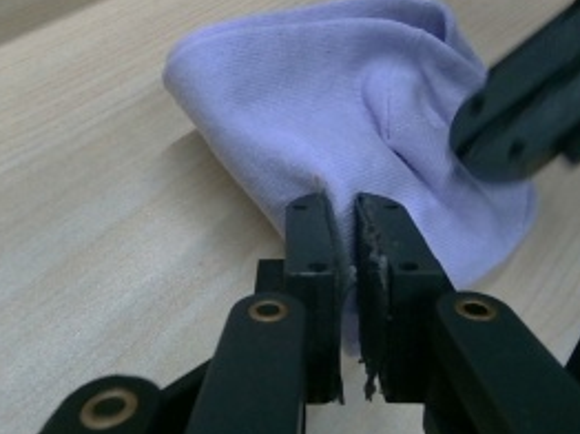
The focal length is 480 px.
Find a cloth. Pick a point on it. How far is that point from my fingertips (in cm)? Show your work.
Where the fingertips would meet: at (344, 231), depth ≈ 11.4 cm
Cloth: at (322, 89), depth ≈ 12.2 cm
Forward = object depth - fingertip depth = 12.2 - 11.4 = 0.8 cm
Right of the fingertips ≈ -0.5 cm
Down from the fingertips ≈ -3.5 cm
Straight-line distance = √(forward² + right² + down²) = √(0.8² + (-0.5)² + (-3.5)²) = 3.6 cm
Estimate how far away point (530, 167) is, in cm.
10.3
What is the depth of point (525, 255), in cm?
14.8
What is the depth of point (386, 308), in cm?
7.2
